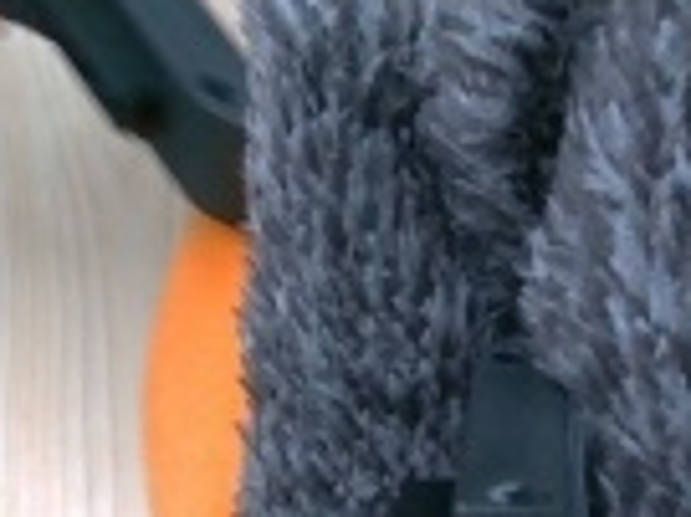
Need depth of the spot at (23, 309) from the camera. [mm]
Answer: Around 293 mm.
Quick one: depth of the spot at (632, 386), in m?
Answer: That's 0.080 m.
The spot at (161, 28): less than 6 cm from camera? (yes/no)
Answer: No.
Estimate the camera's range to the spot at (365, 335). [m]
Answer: The depth is 0.090 m.
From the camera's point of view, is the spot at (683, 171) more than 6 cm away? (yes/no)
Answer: Yes.
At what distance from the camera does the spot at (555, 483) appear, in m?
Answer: It's 0.072 m away.
